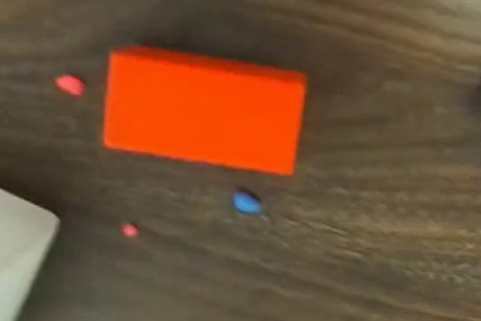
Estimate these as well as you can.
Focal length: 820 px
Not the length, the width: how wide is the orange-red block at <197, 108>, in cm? The span of the orange-red block at <197, 108> from edge to edge is 3.3 centimetres.
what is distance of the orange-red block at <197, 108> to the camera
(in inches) The range from the camera to the orange-red block at <197, 108> is 10.4 inches.
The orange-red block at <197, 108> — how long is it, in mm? The longest measurement of the orange-red block at <197, 108> is around 62 millimetres.
